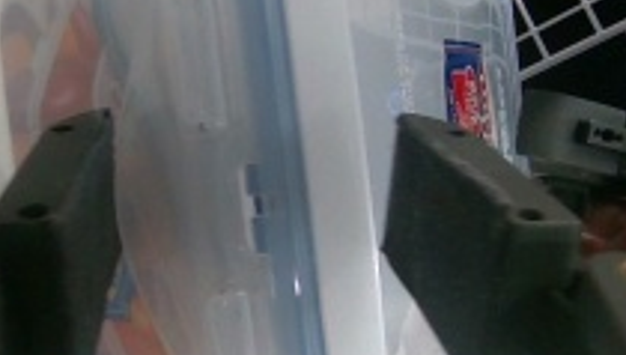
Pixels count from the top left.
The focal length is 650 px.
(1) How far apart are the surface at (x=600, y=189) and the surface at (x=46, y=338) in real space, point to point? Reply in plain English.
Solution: My estimate is 0.250m.
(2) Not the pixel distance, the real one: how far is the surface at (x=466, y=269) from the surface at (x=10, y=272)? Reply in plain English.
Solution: They're about 0.057m apart.
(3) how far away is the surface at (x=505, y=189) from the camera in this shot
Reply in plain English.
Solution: Approximately 0.083m.
